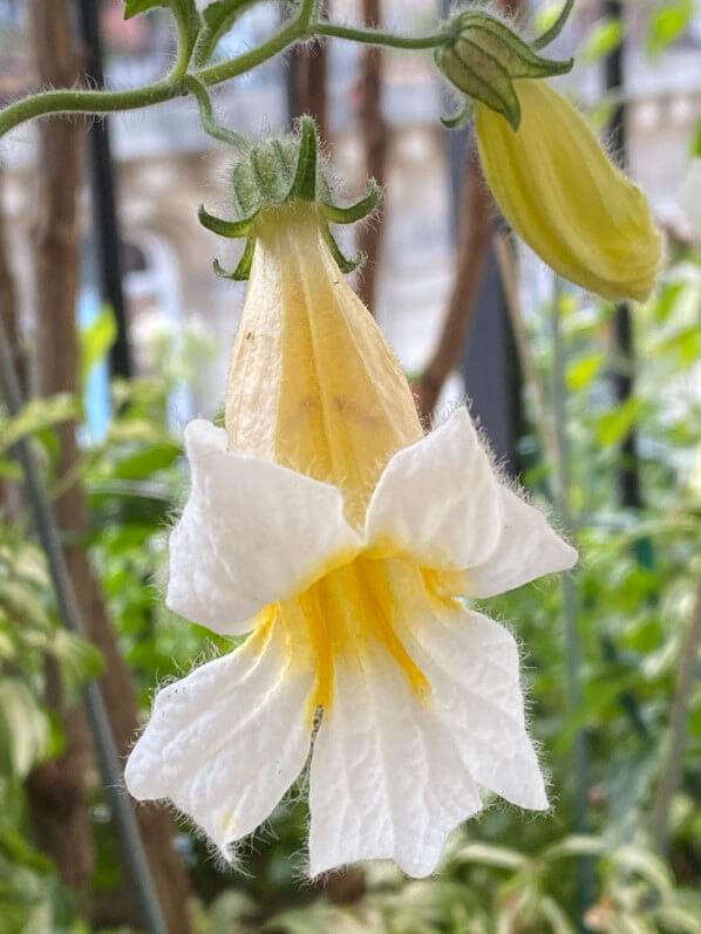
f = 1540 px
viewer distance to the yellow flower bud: 15.6 cm
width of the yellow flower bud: 1.2 cm
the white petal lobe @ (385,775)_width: 1.3 cm
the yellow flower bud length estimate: 2.5 cm
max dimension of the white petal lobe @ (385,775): 1.8 cm
